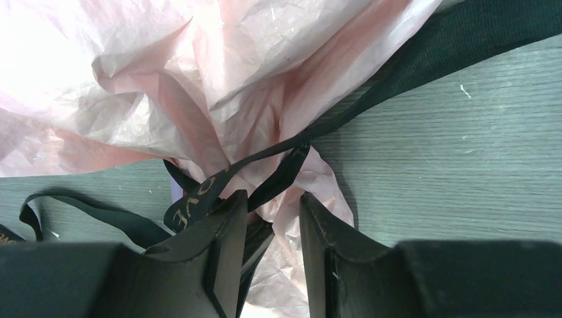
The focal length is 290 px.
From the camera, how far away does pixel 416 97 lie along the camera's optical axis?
13.4 centimetres

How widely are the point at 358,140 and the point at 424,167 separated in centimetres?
3.6

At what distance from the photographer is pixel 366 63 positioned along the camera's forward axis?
12.2 centimetres

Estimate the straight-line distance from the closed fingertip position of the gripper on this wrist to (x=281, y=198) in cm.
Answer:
2.4

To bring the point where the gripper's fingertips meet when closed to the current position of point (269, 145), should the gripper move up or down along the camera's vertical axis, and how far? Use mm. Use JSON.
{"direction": "up", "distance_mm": 27}

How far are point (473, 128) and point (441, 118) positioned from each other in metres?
0.014

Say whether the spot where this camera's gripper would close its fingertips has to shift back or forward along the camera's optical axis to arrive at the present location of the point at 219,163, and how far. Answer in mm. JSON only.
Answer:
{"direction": "forward", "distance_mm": 24}

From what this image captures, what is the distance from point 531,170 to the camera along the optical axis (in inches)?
5.17

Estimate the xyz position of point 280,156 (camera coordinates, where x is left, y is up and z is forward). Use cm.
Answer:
(-0.1, 0.4, 15.8)

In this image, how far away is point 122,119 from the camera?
0.461 feet

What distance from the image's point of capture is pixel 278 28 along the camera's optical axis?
112 millimetres

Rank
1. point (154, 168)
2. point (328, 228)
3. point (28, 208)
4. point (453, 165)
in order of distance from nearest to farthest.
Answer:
1. point (328, 228)
2. point (453, 165)
3. point (154, 168)
4. point (28, 208)

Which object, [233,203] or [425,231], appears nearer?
[233,203]

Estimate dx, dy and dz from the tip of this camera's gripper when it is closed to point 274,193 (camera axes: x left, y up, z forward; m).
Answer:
(-0.001, 0.001, 0.007)

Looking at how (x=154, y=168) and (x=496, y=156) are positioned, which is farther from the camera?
(x=154, y=168)

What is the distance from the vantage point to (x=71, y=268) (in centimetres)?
3.2

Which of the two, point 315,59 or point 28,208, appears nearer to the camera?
point 315,59

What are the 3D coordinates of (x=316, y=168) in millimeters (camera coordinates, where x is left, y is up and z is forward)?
(-22, -3, 161)

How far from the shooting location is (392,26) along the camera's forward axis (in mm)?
111

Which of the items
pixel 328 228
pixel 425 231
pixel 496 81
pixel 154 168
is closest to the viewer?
pixel 328 228

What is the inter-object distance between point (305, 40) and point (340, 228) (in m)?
0.074

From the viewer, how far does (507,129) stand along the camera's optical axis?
0.416 ft

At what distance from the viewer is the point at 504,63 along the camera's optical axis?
0.116m

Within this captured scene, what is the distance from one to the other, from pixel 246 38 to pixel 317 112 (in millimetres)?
49

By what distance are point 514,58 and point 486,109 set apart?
22 mm

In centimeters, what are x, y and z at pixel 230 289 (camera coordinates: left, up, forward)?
(1.7, -4.7, 10.6)

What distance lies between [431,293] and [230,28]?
114mm
